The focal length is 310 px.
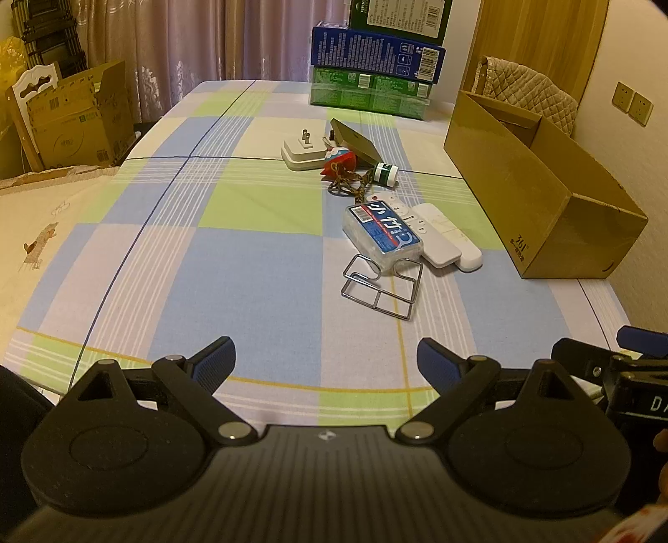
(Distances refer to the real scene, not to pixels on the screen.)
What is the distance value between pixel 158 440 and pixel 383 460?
0.05 metres

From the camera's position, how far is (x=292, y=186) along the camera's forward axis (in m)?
0.41

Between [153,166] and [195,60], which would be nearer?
[153,166]

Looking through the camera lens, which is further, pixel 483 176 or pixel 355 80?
pixel 355 80

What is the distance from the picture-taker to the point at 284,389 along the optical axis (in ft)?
0.74

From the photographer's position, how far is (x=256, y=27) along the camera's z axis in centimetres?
119.3

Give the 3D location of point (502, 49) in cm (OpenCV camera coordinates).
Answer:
(51.3, -63.5, 64.3)

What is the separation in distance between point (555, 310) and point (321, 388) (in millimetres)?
297

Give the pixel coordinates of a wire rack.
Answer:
[382, 286]

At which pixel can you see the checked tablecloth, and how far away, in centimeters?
(234, 259), 31.3 centimeters

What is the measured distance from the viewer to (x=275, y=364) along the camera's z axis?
0.792 ft

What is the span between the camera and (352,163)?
41.7 cm

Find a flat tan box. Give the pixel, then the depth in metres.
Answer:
(355, 140), 0.457 metres

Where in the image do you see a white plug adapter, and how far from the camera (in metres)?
(303, 155), 0.433 metres

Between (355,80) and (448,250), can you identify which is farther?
(355,80)

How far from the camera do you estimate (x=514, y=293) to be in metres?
0.32

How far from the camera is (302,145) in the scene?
440mm

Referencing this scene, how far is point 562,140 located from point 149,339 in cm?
70.4

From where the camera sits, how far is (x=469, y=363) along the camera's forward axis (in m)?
0.10

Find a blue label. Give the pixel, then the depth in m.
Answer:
[382, 232], 0.317 m

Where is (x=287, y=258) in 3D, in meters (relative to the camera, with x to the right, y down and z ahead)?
(-0.042, -0.007, 0.322)

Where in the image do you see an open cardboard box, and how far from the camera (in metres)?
[543, 188], 0.284 metres

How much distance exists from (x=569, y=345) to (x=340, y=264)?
23.3 centimetres
